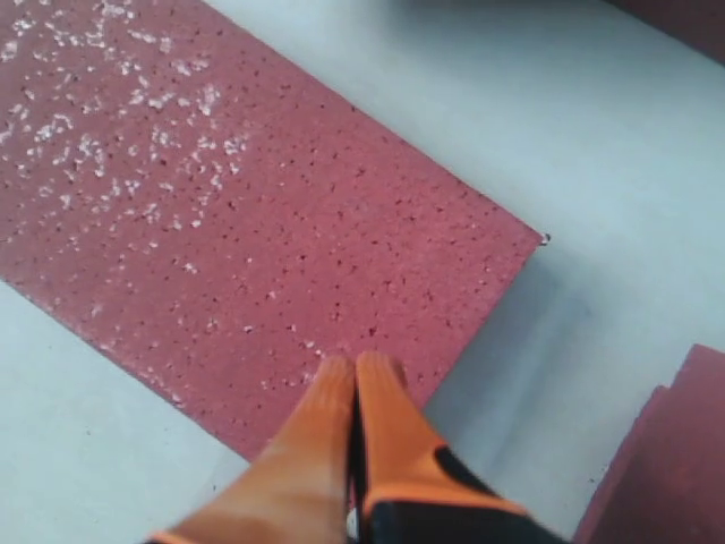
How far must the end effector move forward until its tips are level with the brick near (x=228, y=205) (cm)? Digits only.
8
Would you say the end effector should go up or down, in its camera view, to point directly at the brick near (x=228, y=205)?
up
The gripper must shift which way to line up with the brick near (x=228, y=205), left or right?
left
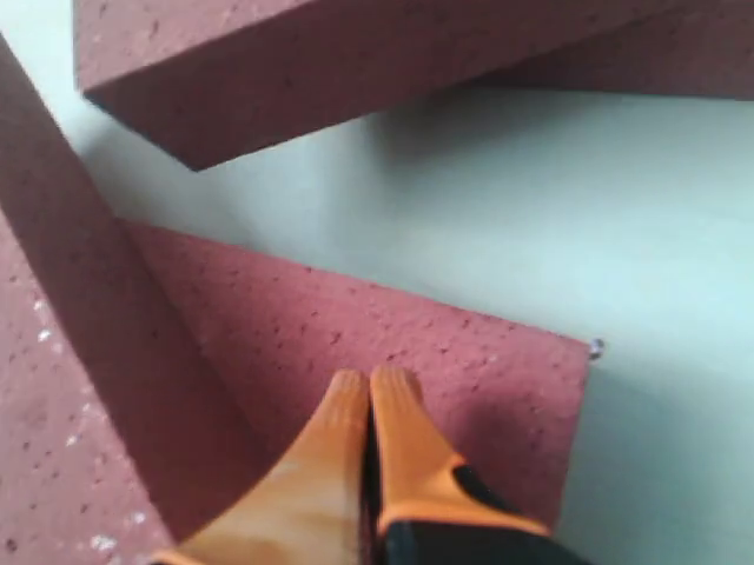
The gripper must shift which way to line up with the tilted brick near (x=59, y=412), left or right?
left
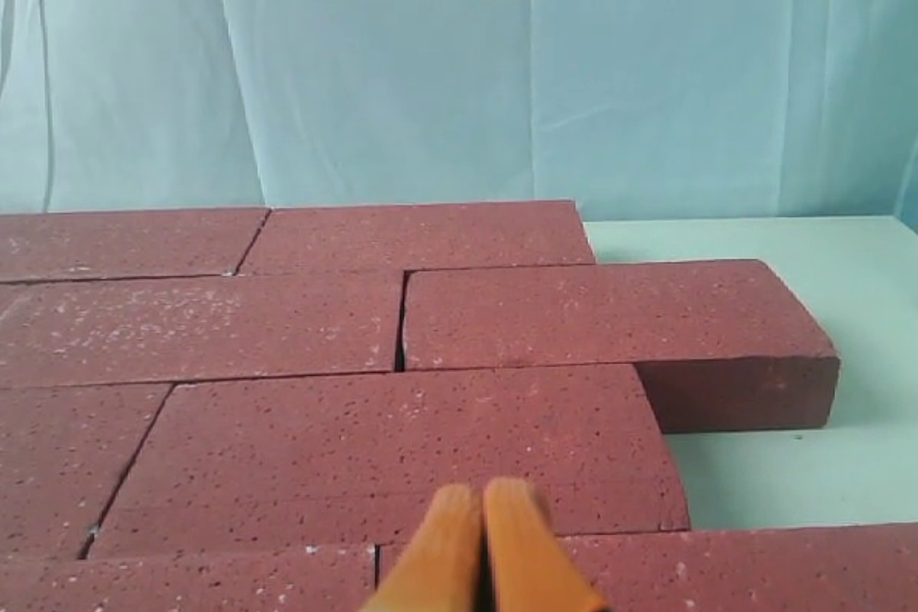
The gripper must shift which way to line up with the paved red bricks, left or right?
left
